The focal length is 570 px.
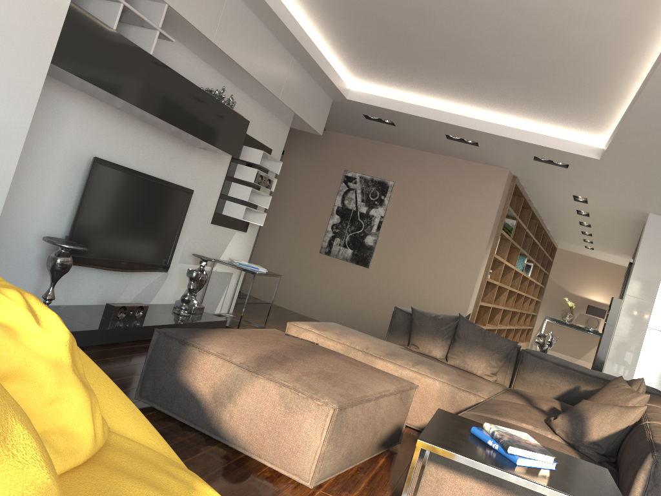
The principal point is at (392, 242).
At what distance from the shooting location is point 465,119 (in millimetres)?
5610

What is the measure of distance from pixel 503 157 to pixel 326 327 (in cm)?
317

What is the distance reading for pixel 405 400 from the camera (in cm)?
311

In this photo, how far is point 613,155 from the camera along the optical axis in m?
5.05

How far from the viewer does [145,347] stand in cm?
378

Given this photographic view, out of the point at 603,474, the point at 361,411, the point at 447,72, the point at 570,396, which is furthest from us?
the point at 447,72

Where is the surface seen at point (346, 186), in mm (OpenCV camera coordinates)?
(-614, -748, 7584)

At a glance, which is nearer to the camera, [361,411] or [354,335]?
[361,411]

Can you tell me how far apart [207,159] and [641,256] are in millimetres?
5092

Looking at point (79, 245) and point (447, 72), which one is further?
point (447, 72)

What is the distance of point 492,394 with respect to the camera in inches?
146

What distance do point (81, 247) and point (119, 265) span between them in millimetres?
758

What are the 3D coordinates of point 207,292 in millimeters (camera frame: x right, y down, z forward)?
(-1794, 482, 5491)

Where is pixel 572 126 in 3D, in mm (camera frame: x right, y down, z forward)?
(1649, -1060, 5218)

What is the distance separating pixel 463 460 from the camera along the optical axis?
1580 mm

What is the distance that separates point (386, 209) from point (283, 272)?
1.71 m

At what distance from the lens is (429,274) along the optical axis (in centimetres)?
703

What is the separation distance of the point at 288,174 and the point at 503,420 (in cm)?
580

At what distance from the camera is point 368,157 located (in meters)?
7.56

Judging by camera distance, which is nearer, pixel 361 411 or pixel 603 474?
pixel 603 474

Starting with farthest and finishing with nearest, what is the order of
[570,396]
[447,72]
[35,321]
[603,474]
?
[447,72] > [570,396] > [603,474] > [35,321]

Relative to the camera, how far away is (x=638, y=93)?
147 inches

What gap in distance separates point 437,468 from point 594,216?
667 centimetres
